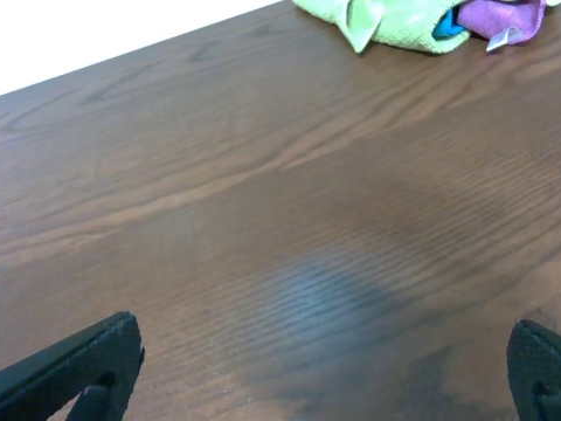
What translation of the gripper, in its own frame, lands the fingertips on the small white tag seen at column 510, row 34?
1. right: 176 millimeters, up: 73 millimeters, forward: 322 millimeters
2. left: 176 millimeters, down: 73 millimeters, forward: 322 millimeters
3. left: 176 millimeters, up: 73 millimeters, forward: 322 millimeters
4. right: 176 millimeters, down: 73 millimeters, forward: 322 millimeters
1
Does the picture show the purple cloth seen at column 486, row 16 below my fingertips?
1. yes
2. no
2
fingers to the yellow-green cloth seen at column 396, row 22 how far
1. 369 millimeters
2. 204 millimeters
1
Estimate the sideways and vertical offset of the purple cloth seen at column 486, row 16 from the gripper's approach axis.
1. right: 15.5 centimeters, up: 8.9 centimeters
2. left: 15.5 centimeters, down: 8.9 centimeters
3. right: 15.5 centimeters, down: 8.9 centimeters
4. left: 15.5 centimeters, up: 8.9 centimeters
1
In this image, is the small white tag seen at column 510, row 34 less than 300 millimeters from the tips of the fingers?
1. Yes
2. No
2
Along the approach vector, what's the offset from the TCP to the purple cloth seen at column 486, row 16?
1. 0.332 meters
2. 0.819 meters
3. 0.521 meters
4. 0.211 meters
1
